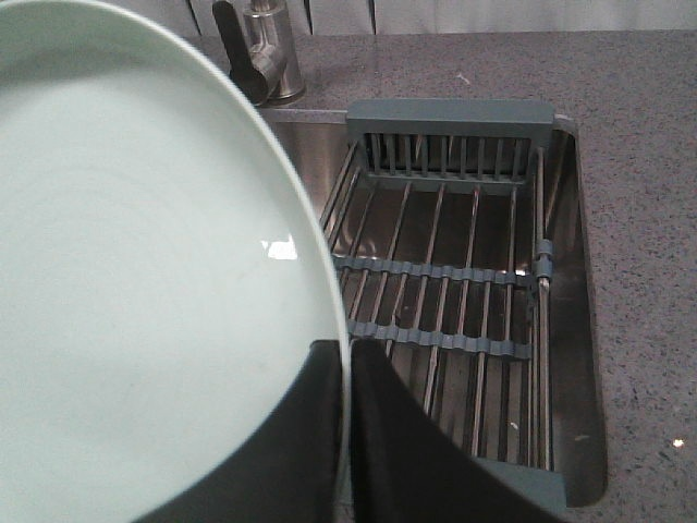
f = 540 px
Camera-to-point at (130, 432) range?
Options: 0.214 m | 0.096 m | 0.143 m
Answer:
0.143 m
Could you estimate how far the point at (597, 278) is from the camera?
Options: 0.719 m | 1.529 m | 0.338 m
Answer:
0.338 m
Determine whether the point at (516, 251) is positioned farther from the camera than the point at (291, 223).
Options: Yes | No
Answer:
Yes
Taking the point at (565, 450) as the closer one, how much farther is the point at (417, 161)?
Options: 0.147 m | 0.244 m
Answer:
0.244 m
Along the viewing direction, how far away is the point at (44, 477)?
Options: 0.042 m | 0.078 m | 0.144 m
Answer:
0.144 m
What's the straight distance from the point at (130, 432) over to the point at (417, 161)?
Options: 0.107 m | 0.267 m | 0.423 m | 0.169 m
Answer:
0.423 m
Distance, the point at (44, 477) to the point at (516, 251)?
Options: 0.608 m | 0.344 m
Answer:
0.344 m
